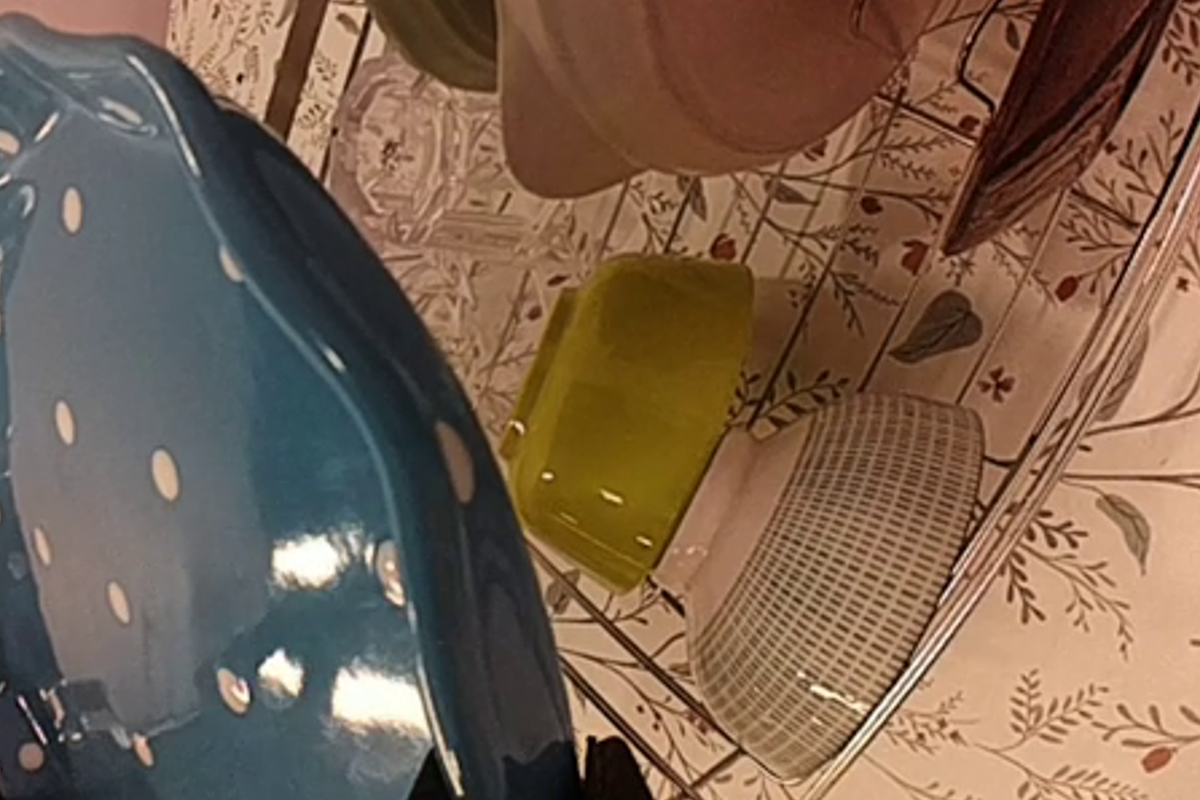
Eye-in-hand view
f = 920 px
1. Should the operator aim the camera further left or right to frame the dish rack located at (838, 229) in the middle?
right
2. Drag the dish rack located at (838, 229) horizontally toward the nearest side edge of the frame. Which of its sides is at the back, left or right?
left
